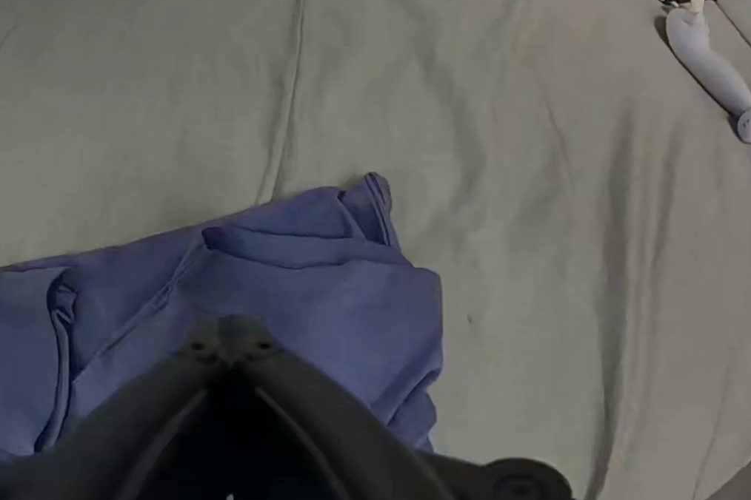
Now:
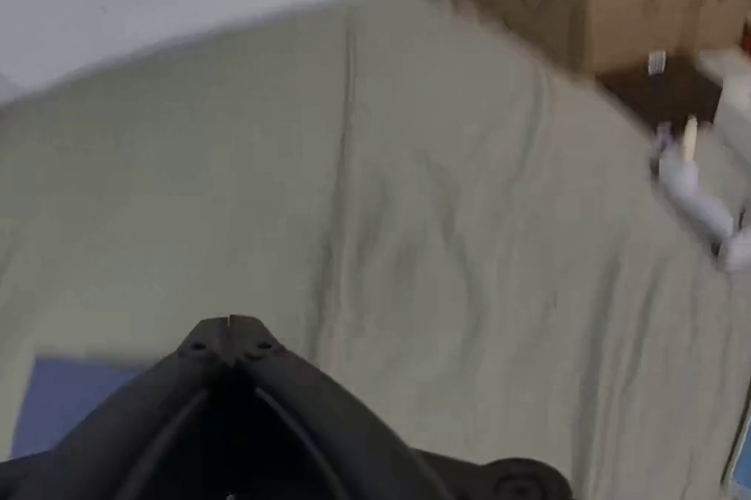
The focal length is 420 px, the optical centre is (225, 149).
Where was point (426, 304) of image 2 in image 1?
[406, 152]
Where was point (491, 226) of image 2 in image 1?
[480, 67]
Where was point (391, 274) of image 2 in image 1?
[361, 118]
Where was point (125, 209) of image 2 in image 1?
[55, 75]
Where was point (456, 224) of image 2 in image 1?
[438, 63]
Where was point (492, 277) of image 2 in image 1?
[486, 123]
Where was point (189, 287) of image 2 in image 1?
[119, 147]
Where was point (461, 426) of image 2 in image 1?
[461, 306]
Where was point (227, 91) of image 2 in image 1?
out of view
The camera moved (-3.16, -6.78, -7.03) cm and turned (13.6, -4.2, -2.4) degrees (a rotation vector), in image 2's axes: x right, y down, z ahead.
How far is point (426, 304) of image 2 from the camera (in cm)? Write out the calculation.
Same point in image 1: (406, 152)
Lens distortion: too large to triangulate
Depth: about 34.7 cm
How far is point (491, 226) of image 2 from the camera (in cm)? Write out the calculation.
Same point in image 1: (480, 67)
Lens distortion: too large to triangulate
Depth: about 38.1 cm
